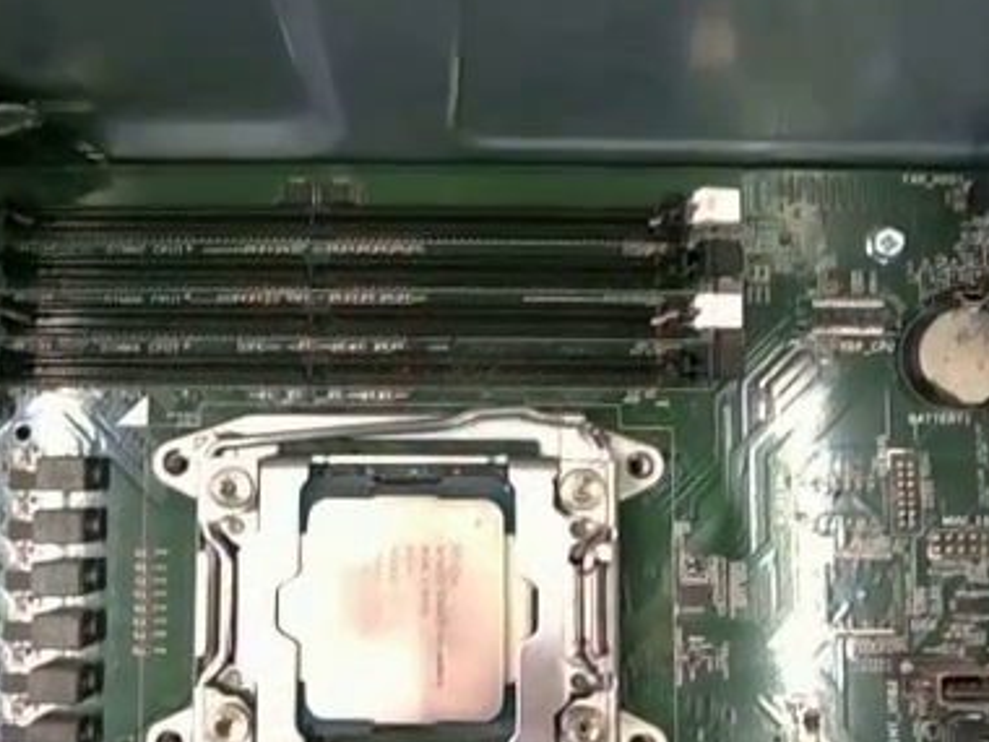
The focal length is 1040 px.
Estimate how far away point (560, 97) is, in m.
0.19
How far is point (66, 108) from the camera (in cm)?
19.7
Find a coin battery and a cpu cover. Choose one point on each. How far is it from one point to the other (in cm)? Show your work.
Coin battery: pixel (959, 352), depth ≈ 20.7 cm
Cpu cover: pixel (592, 605), depth ≈ 20.2 cm
Difference in the image plane ≈ 9.0 cm
Depth difference = 20.7 - 20.2 = 0.5 cm
Total distance = √(difference in the image plane² + depth difference²) = √(9.0² + 0.5²) = 9.0 cm
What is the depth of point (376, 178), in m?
0.21
